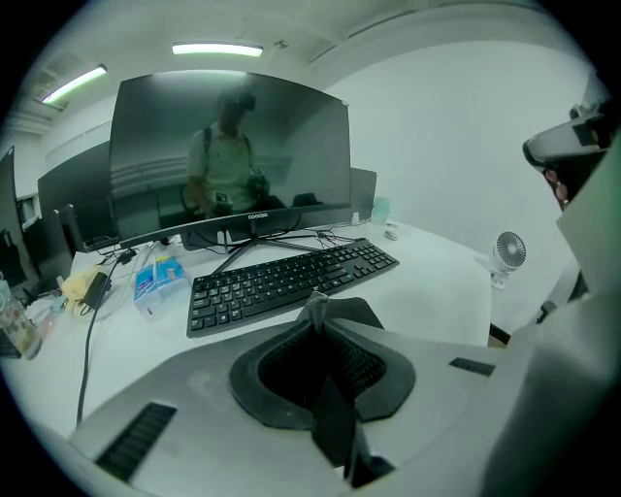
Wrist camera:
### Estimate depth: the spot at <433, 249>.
44.3 centimetres

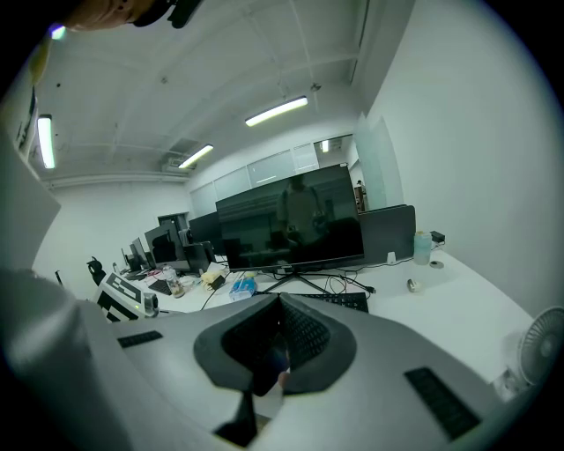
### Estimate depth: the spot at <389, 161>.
159.9 centimetres

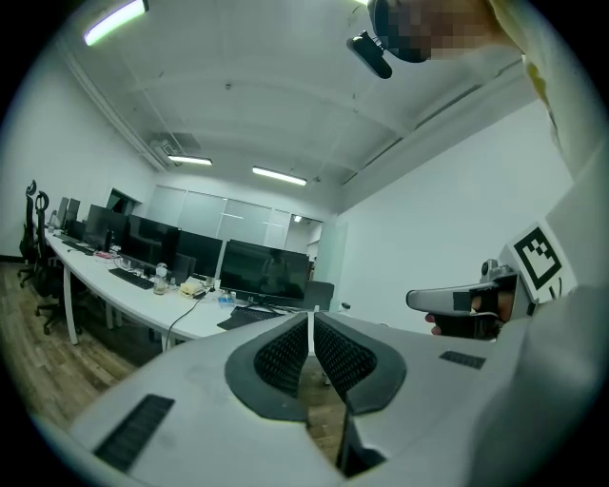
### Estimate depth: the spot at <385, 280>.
163.5 centimetres

